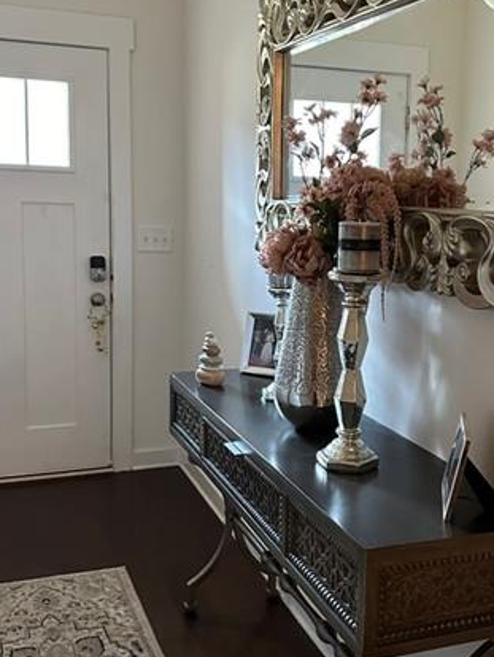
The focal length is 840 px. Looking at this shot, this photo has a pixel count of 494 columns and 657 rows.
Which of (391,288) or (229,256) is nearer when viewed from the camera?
(391,288)

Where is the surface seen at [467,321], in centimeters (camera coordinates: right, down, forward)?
(48, -2, 180)

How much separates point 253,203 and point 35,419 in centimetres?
168

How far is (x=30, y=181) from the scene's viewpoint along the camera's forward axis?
398 centimetres

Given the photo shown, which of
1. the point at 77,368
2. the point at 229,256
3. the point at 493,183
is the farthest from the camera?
the point at 77,368

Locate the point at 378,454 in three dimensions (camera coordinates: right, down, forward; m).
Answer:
(0.31, 0.29, 1.95)

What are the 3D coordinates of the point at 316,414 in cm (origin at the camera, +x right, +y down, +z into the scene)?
(17, 21, 208)

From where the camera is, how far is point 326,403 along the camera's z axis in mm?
2061

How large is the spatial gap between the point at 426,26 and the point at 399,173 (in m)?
0.34

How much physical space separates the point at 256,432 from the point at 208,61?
218 cm

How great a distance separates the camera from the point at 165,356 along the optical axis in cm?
434

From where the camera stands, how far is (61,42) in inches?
155

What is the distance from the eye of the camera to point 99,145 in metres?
4.07

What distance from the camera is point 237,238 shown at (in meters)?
3.43

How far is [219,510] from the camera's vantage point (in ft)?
12.2

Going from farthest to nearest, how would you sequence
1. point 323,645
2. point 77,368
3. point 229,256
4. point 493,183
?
point 77,368, point 229,256, point 323,645, point 493,183

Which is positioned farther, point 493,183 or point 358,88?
point 358,88

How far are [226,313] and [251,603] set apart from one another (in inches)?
48.5

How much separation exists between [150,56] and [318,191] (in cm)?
238

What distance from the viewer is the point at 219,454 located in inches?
93.0

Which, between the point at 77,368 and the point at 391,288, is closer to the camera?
the point at 391,288

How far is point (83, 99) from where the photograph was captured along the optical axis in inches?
158

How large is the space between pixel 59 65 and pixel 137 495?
202cm
